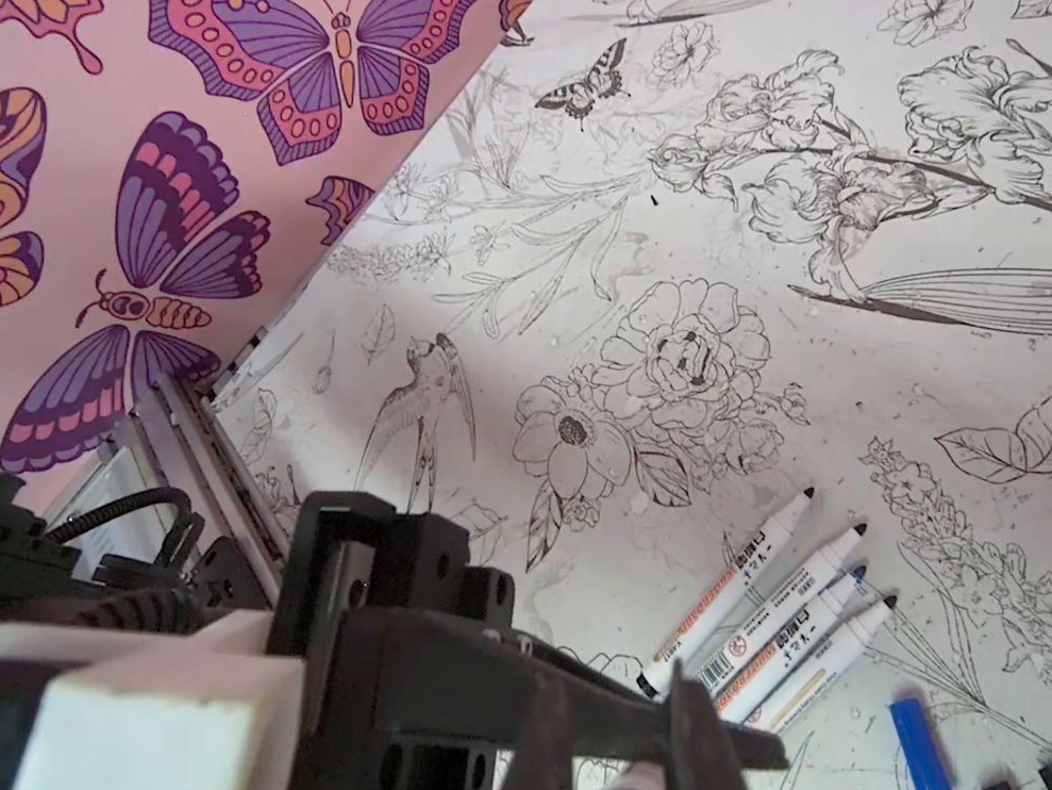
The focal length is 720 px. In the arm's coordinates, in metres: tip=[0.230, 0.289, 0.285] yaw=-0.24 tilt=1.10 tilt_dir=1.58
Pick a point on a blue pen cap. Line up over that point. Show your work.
Blue pen cap: at (907, 713)
Spot straight below the gripper: (888, 785)
Gap right in the picture ≈ 0.014 m
Gap up in the picture ≈ 0.024 m
Picture right, in the arm's axes = (cos(yaw), sin(yaw)) = (cos(-0.24), sin(-0.24)) = (0.971, -0.238)
Picture up, in the arm's axes = (-sin(yaw), cos(yaw)) = (0.238, 0.971)
Move = gap right × picture right + gap up × picture up = 0.014 × (0.971, -0.238) + 0.024 × (0.238, 0.971) = (0.019, 0.020) m
New position = tip + move = (0.230, 0.289) + (0.019, 0.020) = (0.249, 0.309) m
Distance to move = √(0.019² + 0.020²) = 0.028 m
Lined up already (within 0.02 m)? 0.028 ≥ 0.02, so no
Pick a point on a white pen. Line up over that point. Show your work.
White pen: at (780, 527)
Spot straight below the gripper: (888, 785)
Gap right in the picture ≈ -0.029 m
Gap up in the picture ≈ 0.103 m
Picture right, in the arm's axes = (cos(yaw), sin(yaw)) = (cos(-0.24), sin(-0.24)) = (0.971, -0.238)
Picture up, in the arm's axes = (-sin(yaw), cos(yaw)) = (0.238, 0.971)
Move = gap right × picture right + gap up × picture up = -0.029 × (0.971, -0.238) + 0.103 × (0.238, 0.971) = (-0.004, 0.107) m
New position = tip + move = (0.230, 0.289) + (-0.004, 0.107) = (0.226, 0.396) m
Distance to move = √((-0.004)² + 0.107²) = 0.107 m
Lined up already (within 0.02 m)? 0.107 ≥ 0.02, so no
